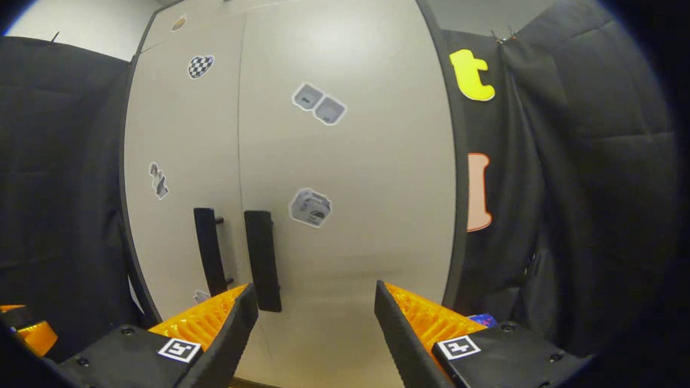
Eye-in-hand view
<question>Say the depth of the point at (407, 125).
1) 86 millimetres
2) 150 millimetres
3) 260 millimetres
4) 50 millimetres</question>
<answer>3</answer>
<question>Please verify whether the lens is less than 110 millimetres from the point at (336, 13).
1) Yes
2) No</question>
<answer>2</answer>
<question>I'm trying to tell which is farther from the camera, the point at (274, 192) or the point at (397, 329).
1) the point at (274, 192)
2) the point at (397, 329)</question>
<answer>1</answer>
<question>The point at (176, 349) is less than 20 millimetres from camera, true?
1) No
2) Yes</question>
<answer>1</answer>
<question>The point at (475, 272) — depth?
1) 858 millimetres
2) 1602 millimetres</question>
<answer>1</answer>
